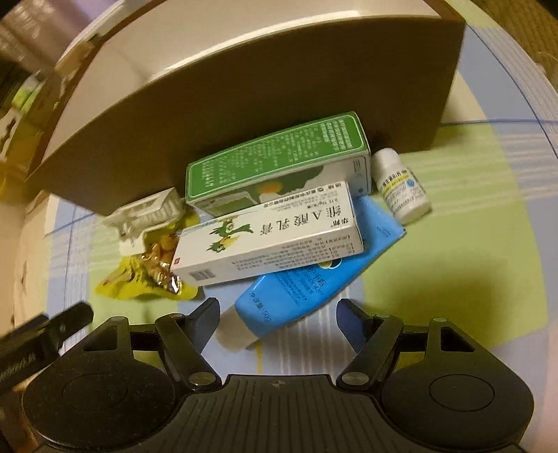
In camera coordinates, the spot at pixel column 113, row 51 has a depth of 242 mm.
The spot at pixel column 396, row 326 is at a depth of 86 mm.
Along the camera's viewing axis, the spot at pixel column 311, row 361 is 161 mm out.
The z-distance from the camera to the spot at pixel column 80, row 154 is 138 mm.
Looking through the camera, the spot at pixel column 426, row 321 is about 145 mm away.
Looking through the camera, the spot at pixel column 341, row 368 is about 154 mm away.
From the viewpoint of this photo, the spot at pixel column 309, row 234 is 138 mm away.
